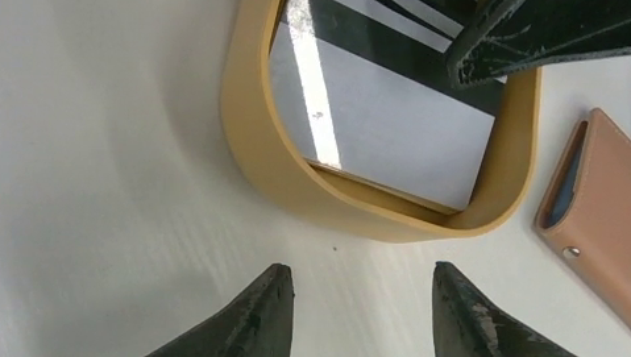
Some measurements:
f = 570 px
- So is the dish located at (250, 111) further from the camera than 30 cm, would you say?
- Nope
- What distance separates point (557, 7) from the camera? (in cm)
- 15.1 cm
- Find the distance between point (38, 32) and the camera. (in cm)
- 17.0 cm
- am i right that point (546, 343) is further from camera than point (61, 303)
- Nope
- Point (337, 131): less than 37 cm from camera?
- Yep
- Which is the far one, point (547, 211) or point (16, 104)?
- Point (547, 211)
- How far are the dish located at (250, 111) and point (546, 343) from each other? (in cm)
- 9.6 cm
